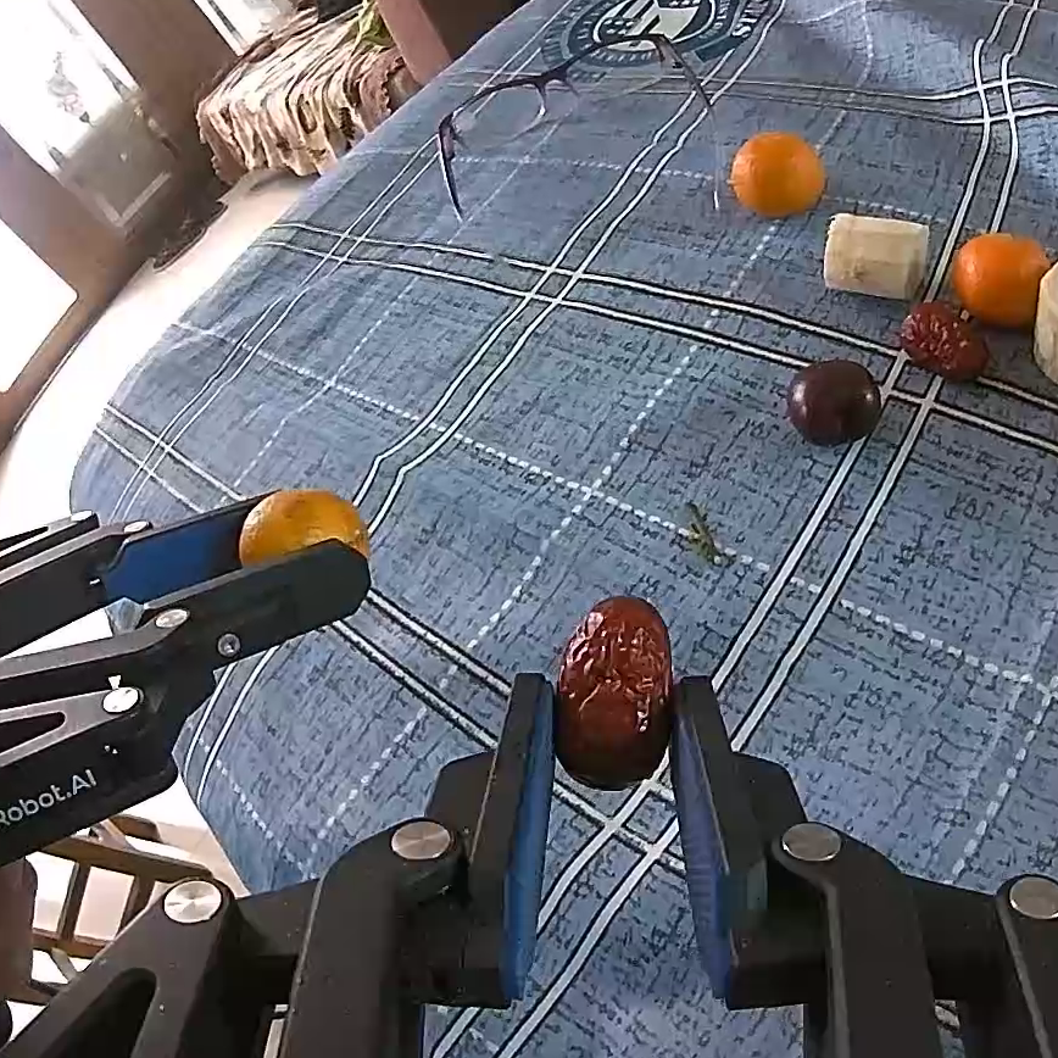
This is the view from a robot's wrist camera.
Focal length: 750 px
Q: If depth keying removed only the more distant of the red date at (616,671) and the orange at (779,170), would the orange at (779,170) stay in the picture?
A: no
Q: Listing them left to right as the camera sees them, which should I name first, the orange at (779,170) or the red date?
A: the red date
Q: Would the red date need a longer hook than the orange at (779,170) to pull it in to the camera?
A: no
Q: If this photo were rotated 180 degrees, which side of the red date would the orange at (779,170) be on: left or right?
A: left
